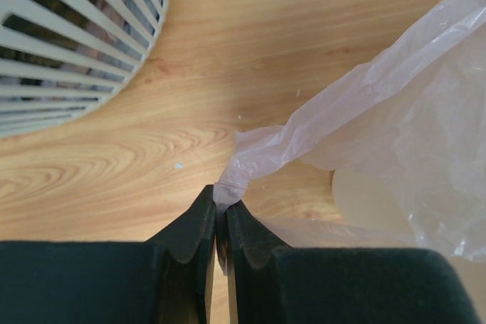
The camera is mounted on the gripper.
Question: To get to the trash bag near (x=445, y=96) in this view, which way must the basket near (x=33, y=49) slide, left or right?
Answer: Right.

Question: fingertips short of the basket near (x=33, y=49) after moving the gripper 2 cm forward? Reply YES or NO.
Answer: YES.

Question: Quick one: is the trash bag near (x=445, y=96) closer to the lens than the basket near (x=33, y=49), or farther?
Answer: Farther.

